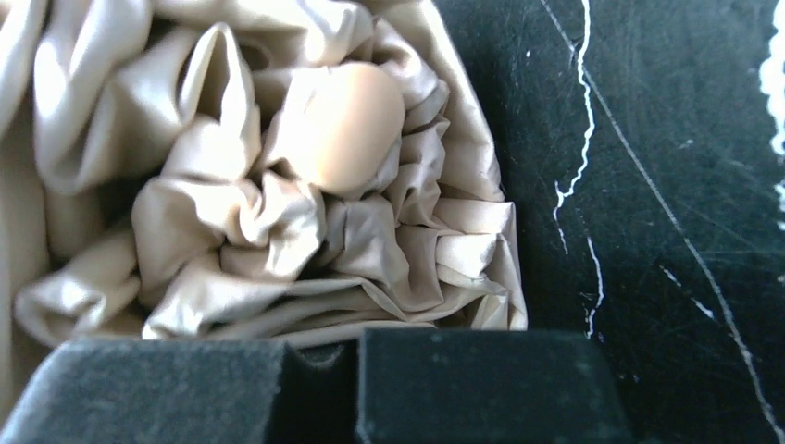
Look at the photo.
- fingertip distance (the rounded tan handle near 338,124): 8 centimetres
